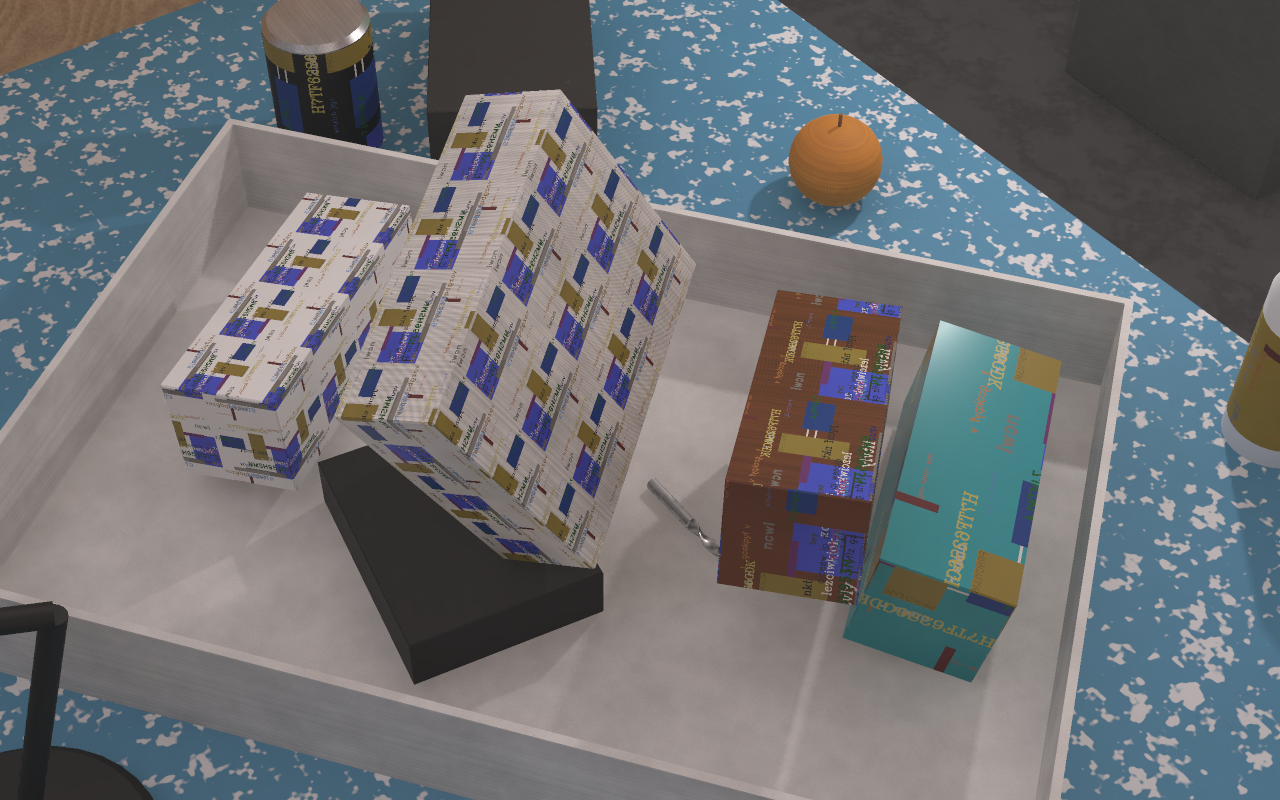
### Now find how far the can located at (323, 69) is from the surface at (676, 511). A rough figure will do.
40cm.

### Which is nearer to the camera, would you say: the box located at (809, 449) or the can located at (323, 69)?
The box.

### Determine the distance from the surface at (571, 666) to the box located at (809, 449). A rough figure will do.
19cm.

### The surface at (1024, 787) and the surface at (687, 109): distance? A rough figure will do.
60cm.

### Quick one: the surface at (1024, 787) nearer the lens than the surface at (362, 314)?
Yes.

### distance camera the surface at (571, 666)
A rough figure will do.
98cm.

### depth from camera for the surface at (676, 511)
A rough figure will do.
105cm.

